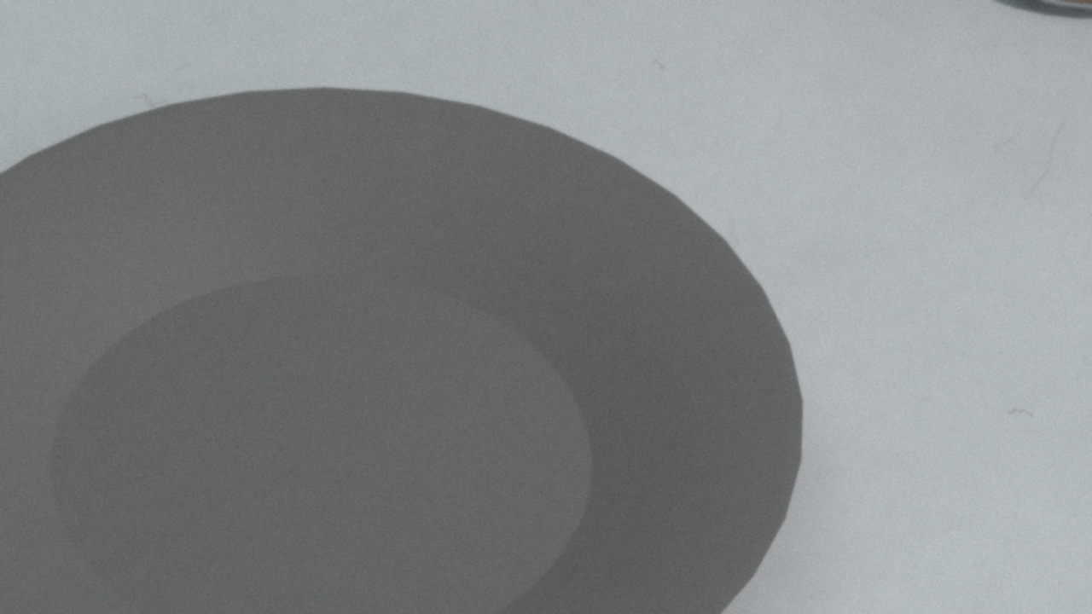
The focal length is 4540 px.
The distance between the lens and point 603,593 is 84.3 cm.
From the look of it, point 342,562 is 85.5 cm from the camera.
A string stretched from point 544,8 to point 599,367 would measure 12.0 cm.
The actual distance between point 177,26 and point 603,593 is close to 19.6 cm.
Measured from the camera, point 177,26 is 97.5 cm away.
